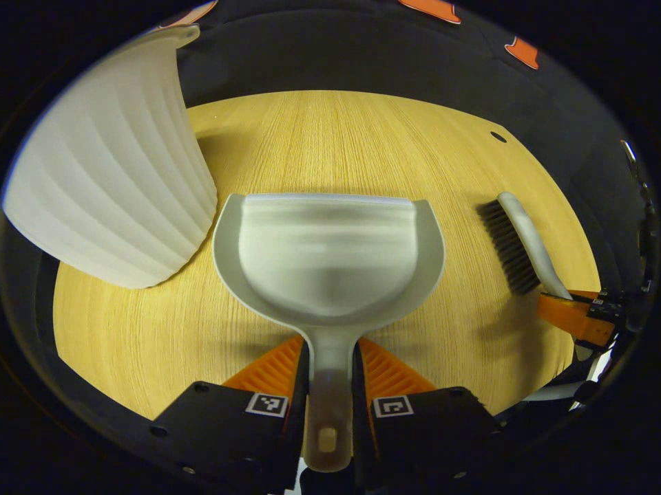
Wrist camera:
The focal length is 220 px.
1. What's the camera depth reading for the spot at pixel <195, 321>? (in cm)
14.3 cm
2. The spot at pixel <253, 368> is how far from the camera? (in cm)
9.1 cm
3. How far from the camera would you say the spot at pixel <202, 254> is? (in cm)
16.8 cm
4. If I'm looking through this camera, how far away is the grey dustpan at <328, 258>? (in cm)
16.4 cm
5. Depth to the spot at pixel <251, 219>, please. (in cm)
17.1 cm
